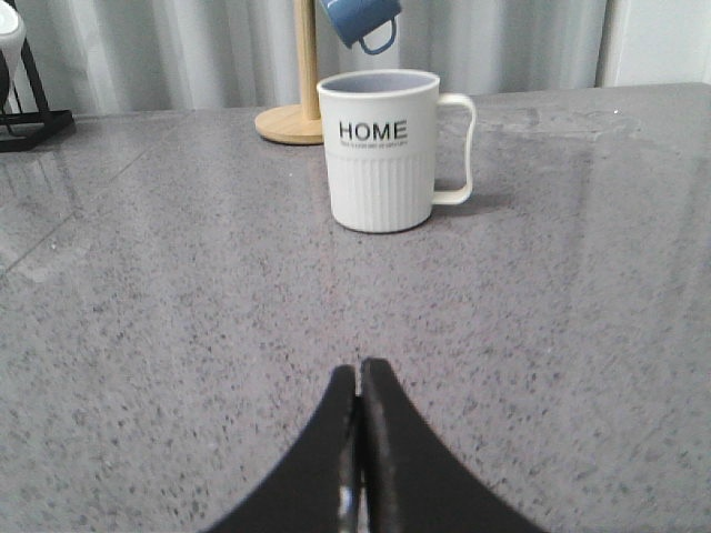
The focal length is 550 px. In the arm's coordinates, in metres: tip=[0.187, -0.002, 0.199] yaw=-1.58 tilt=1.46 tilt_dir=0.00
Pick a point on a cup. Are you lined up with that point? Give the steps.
Cup: at (379, 113)
Where the gripper would land if lowered vertically: below the image
Error right in the image ≈ 0.013 m
Error up in the image ≈ 0.261 m
Image right, in the arm's axes = (cos(yaw), sin(yaw)) = (cos(-1.58), sin(-1.58)) = (-0.009, -1.000)
Image up, in the arm's axes = (-sin(yaw), cos(yaw)) = (1.000, -0.009)
Move = error right × image right + error up × image up = 0.013 × (-0.009, -1.000) + 0.261 × (1.000, -0.009) = (0.261, -0.015) m
New position = tip + move = (0.187, -0.002) + (0.261, -0.015) = (0.448, -0.017) m
Length of the move = √(0.261² + (-0.015)²) = 0.261 m
Lined up (within 0.02 m)? 0.261 ≥ 0.02, so no
